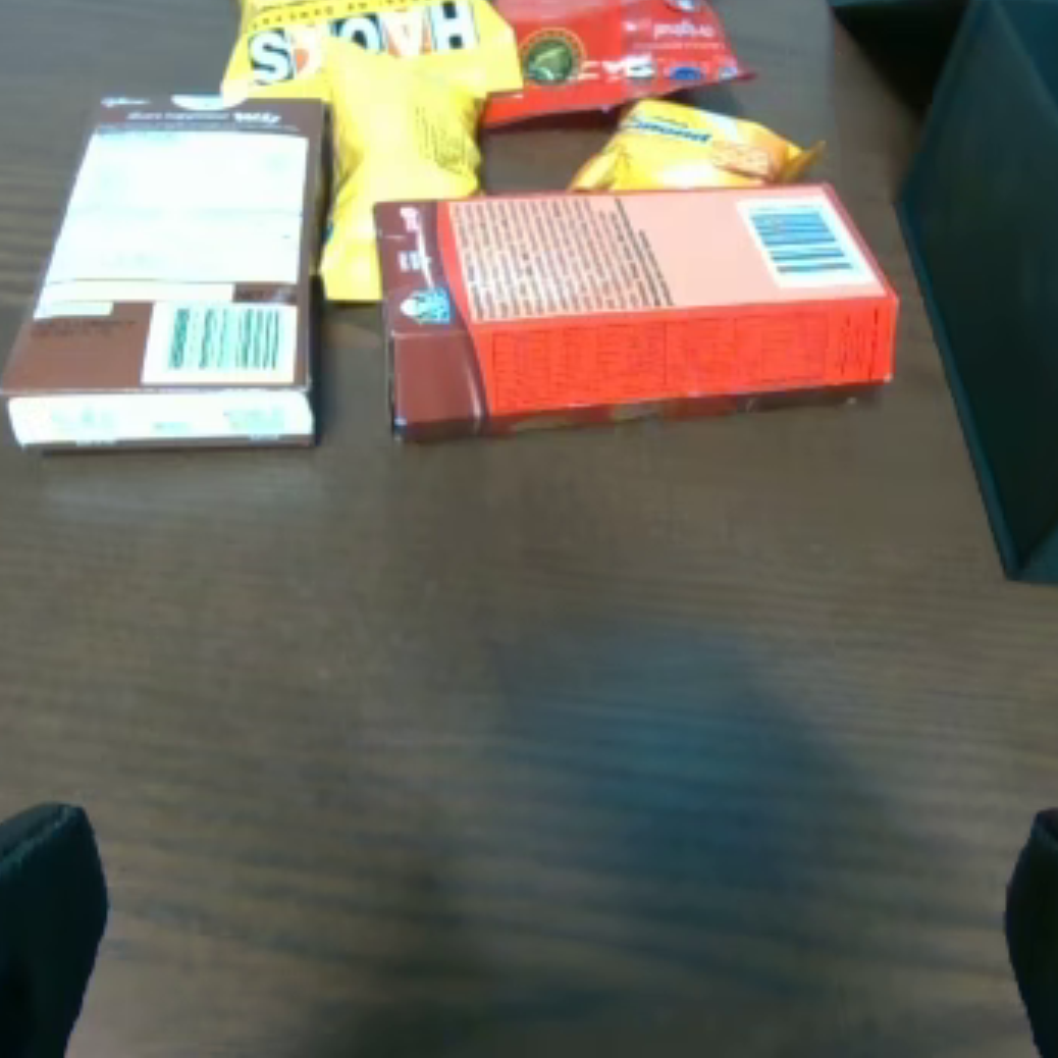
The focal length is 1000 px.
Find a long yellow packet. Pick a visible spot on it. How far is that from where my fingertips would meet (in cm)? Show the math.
Where the fingertips would meet: at (539, 860), depth ~ 9.5 cm
Long yellow packet: at (395, 4), depth ~ 38.2 cm
Forward = object depth - fingertip depth = 38.2 - 9.5 = 28.7 cm
Right of the fingertips ~ -5.8 cm
Down from the fingertips ~ -22.8 cm
Total distance = sqrt(forward**2 + right**2 + down**2) = sqrt(28.7**2 + (-5.8)**2 + (-22.8)**2) = 37.1 cm
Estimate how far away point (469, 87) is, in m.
0.362
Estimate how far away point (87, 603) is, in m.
0.241
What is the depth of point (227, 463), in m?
0.271
